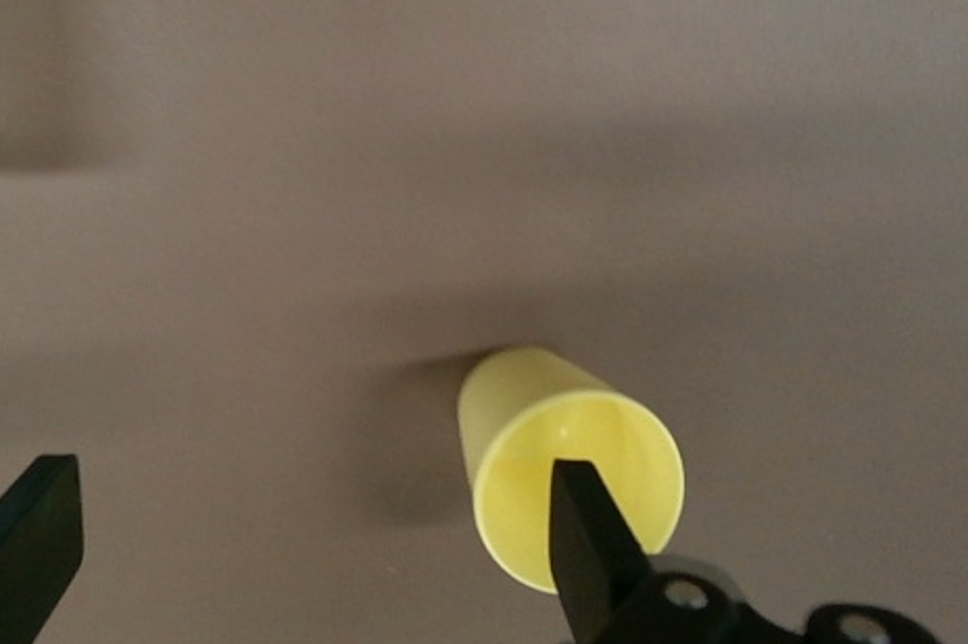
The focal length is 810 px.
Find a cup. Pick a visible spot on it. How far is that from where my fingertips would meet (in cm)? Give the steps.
Where the fingertips would meet: pixel (314, 508), depth ~ 16.4 cm
Cup: pixel (533, 411), depth ~ 27.1 cm
Forward = object depth - fingertip depth = 27.1 - 16.4 = 10.7 cm
Right of the fingertips ~ 6.7 cm
Down from the fingertips ~ 0.8 cm
Total distance = sqrt(forward**2 + right**2 + down**2) = sqrt(10.7**2 + 6.7**2 + 0.8**2) = 12.6 cm
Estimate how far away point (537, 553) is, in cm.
29.5
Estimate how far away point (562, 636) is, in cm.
38.2
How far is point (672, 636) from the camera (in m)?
0.096
